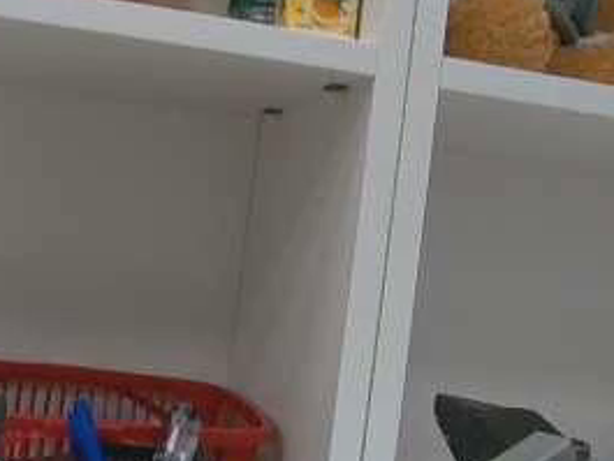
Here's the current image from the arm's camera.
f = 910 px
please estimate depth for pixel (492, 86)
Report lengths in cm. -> 52.1
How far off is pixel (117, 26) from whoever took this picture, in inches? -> 17.9
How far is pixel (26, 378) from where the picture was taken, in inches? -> 26.0
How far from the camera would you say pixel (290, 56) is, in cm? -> 48.3
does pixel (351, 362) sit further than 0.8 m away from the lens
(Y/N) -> N
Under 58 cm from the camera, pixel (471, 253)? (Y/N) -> N
